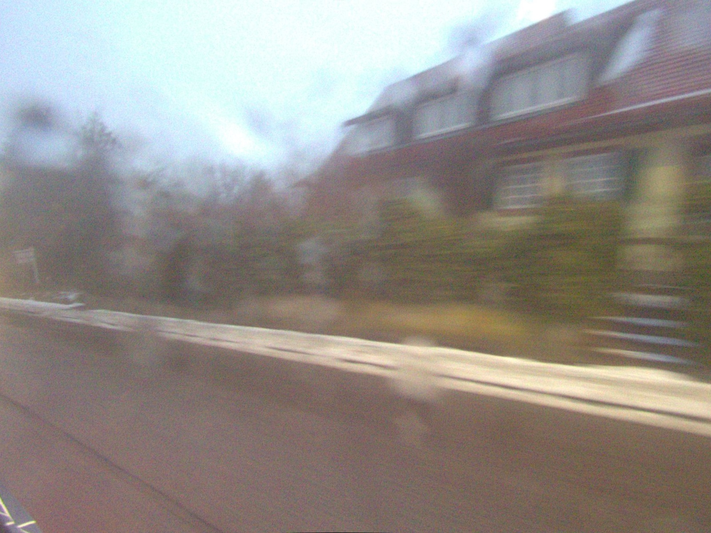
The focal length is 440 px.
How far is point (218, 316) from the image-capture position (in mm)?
11020

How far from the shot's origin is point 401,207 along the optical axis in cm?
751

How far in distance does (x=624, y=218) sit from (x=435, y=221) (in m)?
2.60

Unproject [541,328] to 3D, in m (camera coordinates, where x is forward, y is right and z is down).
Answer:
(6.26, 2.57, 0.84)

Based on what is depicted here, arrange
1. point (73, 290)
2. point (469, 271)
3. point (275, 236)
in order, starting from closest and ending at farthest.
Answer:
1. point (469, 271)
2. point (275, 236)
3. point (73, 290)

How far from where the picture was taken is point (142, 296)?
13360 millimetres

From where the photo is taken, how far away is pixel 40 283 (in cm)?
2316

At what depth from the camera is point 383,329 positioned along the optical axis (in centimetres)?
790

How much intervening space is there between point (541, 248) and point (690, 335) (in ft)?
6.15

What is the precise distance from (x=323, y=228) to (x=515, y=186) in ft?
15.6

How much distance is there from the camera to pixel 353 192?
942 cm

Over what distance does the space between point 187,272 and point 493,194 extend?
26.0ft

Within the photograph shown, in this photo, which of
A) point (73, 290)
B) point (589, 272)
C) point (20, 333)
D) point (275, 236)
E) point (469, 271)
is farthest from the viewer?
point (73, 290)

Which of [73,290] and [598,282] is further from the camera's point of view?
[73,290]

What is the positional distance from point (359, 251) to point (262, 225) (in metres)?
2.75

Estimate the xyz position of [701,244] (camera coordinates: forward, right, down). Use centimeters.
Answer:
(500, 380, -24)

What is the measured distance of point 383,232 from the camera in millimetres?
7670

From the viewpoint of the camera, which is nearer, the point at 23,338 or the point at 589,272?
the point at 589,272

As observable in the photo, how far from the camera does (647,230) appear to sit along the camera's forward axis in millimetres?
6301

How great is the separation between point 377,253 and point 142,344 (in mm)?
8796

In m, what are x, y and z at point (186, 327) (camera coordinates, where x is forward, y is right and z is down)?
(10.34, -3.99, 1.39)

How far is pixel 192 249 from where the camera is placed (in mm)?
11398

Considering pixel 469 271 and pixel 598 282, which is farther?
pixel 469 271
